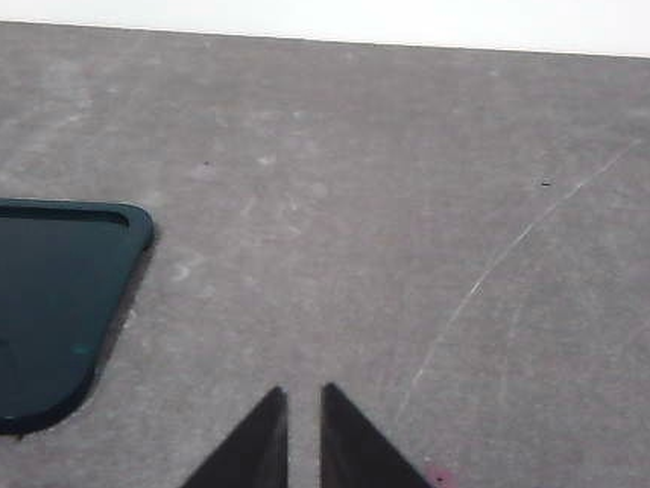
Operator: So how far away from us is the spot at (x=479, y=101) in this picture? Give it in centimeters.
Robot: 57.8 centimeters
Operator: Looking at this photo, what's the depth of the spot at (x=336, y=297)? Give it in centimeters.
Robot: 34.3 centimeters
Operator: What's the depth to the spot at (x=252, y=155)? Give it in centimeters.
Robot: 47.0 centimeters
